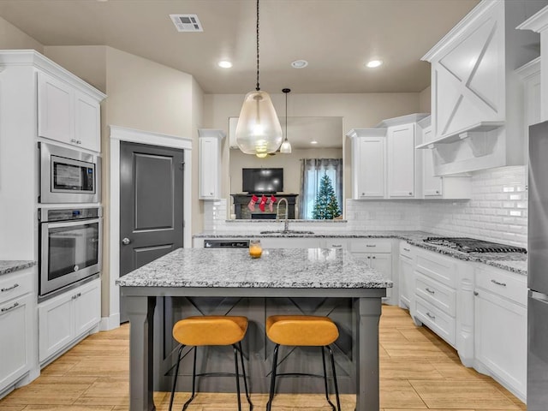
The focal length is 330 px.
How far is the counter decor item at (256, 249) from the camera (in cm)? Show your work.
Edges: (255, 240), (255, 258)
Physical size ≈ 13.7 cm
Size in the image = 258 - 240 = 18 px
Distance from the camera = focal length × physical size / size in the image = 330 × 13.7 / 18 = 251.2 cm
